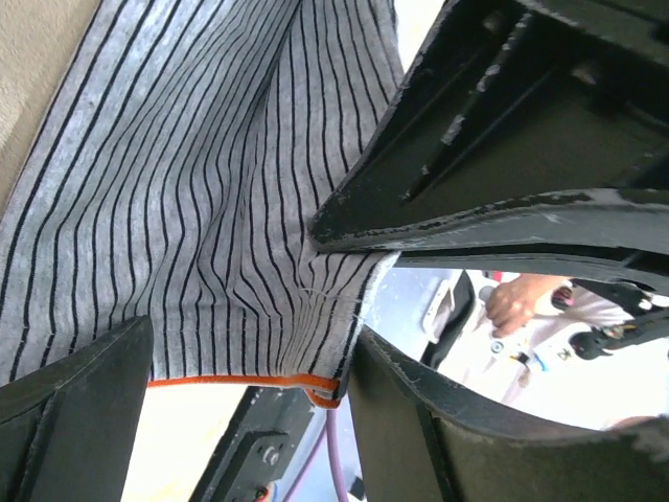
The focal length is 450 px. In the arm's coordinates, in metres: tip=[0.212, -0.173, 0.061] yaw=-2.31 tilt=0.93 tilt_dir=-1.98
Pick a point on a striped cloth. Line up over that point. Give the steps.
Striped cloth: pixel (225, 94)
Spot straight below the gripper: (247, 327)
Error right in the image ≈ 0.040 m (measured parallel to the ground, though from here the point appears left of the landing spot)
Error up in the image ≈ 0.061 m
Image right, in the arm's axes = (cos(yaw), sin(yaw)) = (cos(-2.31), sin(-2.31)) = (-0.674, -0.739)
Image up, in the arm's axes = (-sin(yaw), cos(yaw)) = (0.739, -0.674)
Move = error right × image right + error up × image up = 0.040 × (-0.674, -0.739) + 0.061 × (0.739, -0.674) = (0.018, -0.071) m
Goal = tip + move = (0.212, -0.173) + (0.018, -0.071) = (0.230, -0.244) m
Length of the move = √(0.018² + (-0.071)²) = 0.073 m
Already lined up (within 0.02 m)? 0.073 ≥ 0.02, so no
